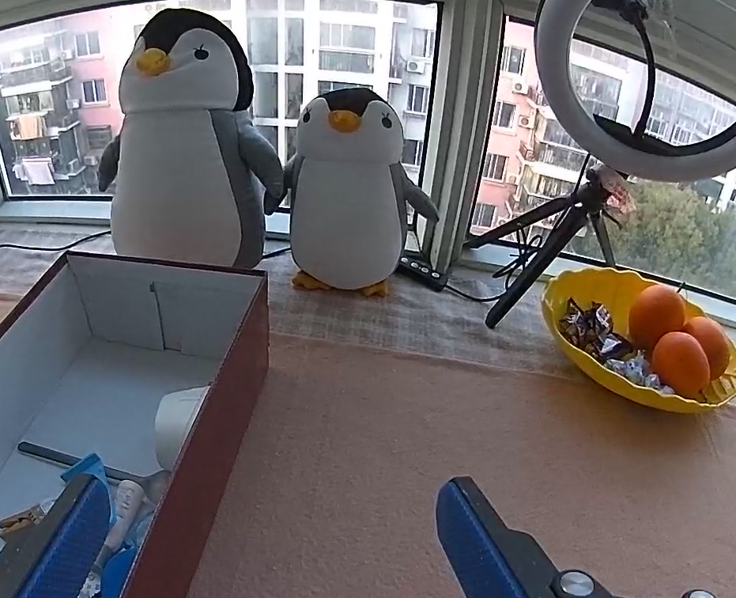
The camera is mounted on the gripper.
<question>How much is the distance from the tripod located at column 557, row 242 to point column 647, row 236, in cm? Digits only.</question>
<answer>23.1</answer>
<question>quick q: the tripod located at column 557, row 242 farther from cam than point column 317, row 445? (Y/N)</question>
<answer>Y.</answer>
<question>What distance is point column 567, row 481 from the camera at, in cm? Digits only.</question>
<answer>36.9</answer>
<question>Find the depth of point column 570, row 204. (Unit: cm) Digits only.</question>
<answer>49.2</answer>
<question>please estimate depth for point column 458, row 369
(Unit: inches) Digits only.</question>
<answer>18.2</answer>
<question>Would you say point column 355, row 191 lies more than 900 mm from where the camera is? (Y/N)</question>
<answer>N.</answer>
